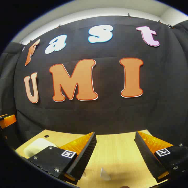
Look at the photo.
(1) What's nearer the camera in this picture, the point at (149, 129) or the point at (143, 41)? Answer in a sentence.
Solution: That's the point at (143, 41).
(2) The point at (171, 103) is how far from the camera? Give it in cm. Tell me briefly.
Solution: Looks like 43.4 centimeters.
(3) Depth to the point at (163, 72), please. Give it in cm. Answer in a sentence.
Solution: It's about 45.3 centimeters away.
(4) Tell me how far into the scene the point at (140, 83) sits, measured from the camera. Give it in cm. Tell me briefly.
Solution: 50.8 centimeters.
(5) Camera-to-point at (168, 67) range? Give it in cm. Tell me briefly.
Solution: Estimated at 42.3 centimeters.
